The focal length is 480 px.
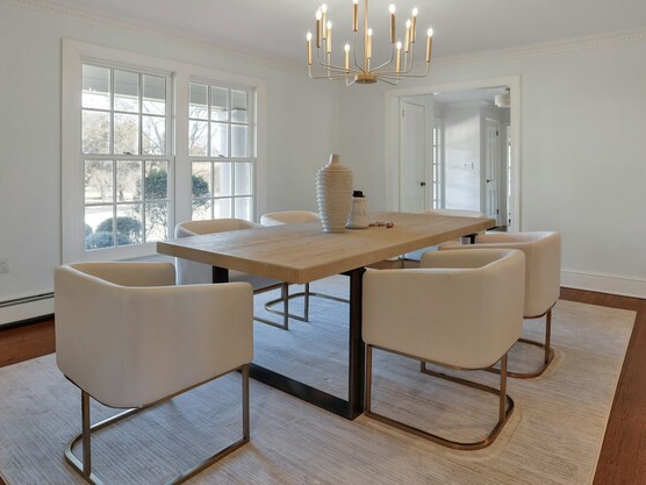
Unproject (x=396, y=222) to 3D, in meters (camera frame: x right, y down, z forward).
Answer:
(0.48, -0.13, 3.09)

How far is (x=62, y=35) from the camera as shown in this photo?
11.6 feet

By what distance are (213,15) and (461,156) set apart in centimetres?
584

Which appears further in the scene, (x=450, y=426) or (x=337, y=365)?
(x=337, y=365)

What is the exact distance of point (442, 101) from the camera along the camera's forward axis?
827cm

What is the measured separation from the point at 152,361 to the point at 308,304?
219 cm

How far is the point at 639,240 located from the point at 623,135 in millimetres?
915

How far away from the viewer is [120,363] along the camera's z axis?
151 centimetres

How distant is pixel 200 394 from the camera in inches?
92.2

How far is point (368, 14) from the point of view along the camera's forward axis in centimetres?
361

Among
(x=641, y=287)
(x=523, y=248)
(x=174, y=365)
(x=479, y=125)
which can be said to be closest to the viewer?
(x=174, y=365)

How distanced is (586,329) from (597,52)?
2.49m

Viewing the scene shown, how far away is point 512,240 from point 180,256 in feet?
6.28

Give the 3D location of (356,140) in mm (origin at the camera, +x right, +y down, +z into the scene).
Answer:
(405, -1240, 5856)

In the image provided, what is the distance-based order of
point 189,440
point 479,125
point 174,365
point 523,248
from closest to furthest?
point 174,365
point 189,440
point 523,248
point 479,125

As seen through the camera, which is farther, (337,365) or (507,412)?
(337,365)

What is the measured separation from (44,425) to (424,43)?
409 cm

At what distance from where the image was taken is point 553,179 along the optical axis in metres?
4.48

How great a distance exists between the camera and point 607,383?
2414 mm

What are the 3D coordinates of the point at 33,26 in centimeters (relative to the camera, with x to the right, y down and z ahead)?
(-199, -149, 341)

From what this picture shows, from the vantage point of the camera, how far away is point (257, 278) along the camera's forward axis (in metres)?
2.97

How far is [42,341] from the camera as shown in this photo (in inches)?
125

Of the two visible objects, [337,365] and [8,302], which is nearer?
[337,365]
